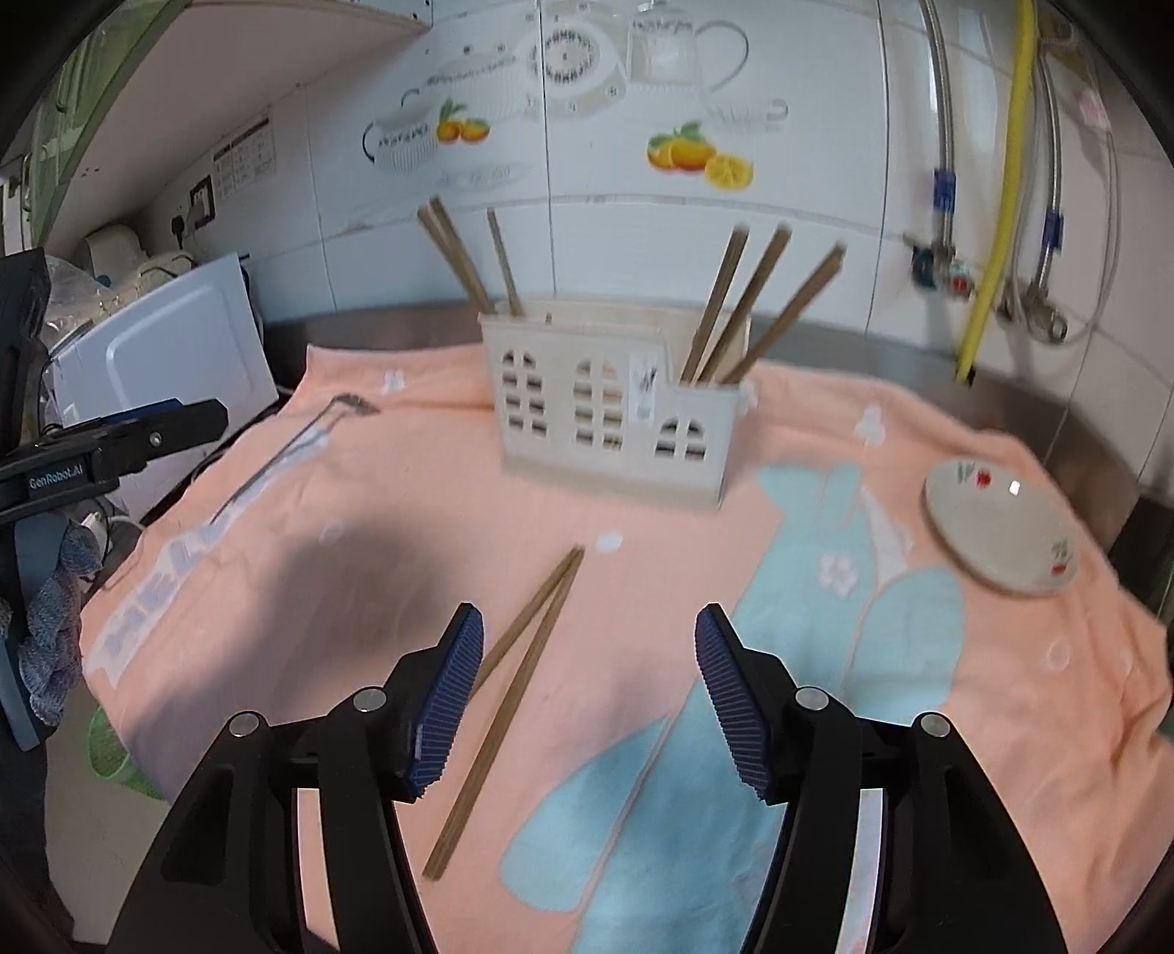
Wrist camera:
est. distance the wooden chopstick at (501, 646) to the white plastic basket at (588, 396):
7.0 in
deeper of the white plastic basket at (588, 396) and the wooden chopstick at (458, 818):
the white plastic basket
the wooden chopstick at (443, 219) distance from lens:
9.9 in
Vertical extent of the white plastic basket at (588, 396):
5.5 in
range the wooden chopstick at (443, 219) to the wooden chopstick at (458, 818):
14.0 in
